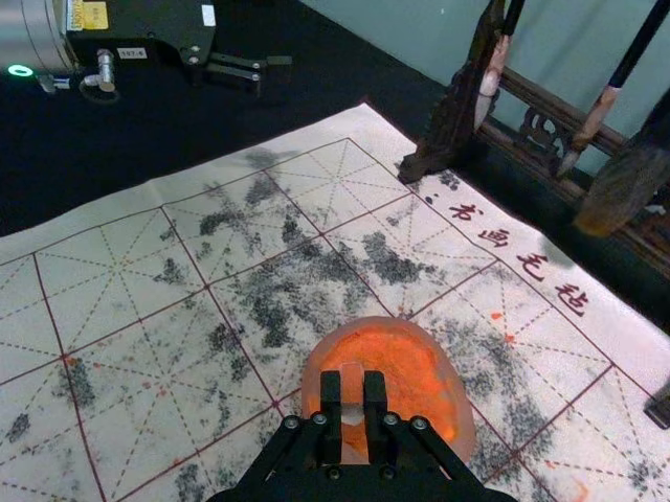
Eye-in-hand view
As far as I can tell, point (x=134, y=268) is 30.3 centimetres from the camera.
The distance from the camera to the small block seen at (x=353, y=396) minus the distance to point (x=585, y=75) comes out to -21.5 centimetres.
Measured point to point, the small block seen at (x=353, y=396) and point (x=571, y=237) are 26.8 centimetres apart.
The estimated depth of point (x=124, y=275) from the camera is 29.9 centimetres.
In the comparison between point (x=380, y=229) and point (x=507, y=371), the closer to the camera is point (x=507, y=371).
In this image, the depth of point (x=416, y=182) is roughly 37.6 centimetres.
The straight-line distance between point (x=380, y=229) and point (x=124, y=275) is 19.8 centimetres.
